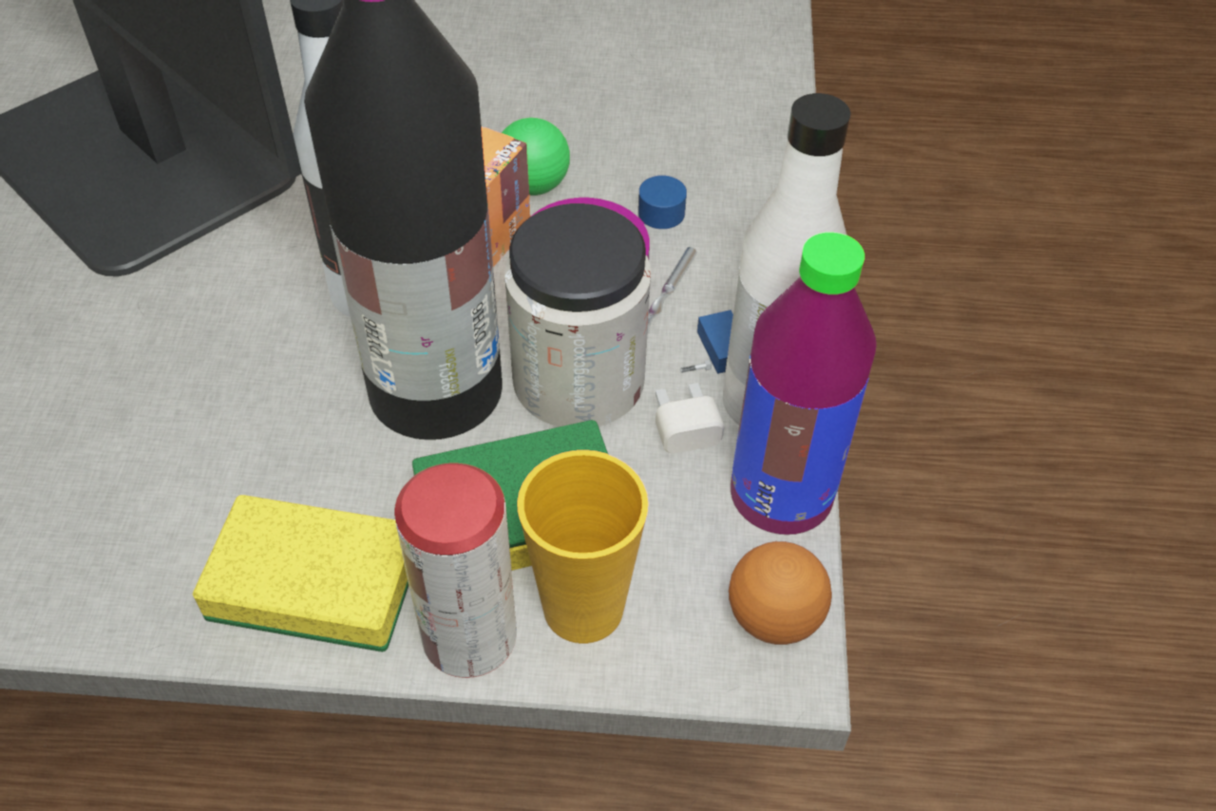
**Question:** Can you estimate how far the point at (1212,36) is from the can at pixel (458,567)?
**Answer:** 207.0 centimetres

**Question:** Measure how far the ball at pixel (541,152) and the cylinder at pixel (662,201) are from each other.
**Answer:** 9.4 centimetres

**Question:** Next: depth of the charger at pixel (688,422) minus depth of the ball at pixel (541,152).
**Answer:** -12.4 centimetres

